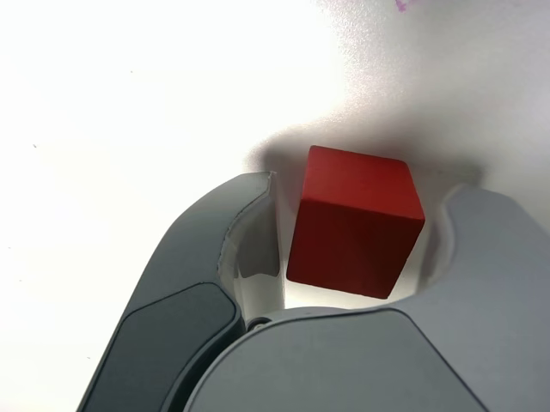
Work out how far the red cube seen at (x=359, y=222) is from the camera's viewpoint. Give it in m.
It's 0.106 metres away.
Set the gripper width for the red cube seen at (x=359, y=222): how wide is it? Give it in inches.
Somewhere near 1.5 inches.
